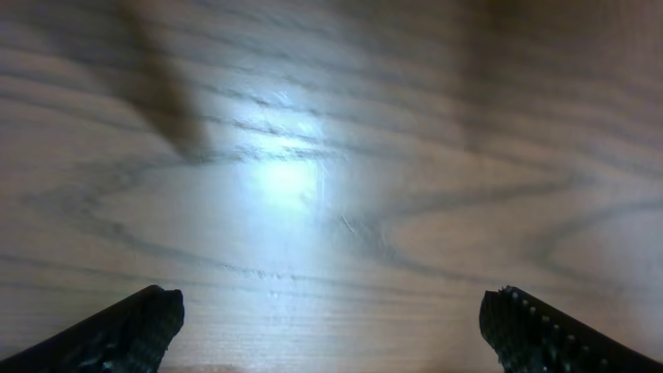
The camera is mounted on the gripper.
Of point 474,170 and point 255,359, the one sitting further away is point 255,359.
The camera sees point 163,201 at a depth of 4.9 inches.
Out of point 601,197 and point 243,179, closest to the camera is point 243,179.
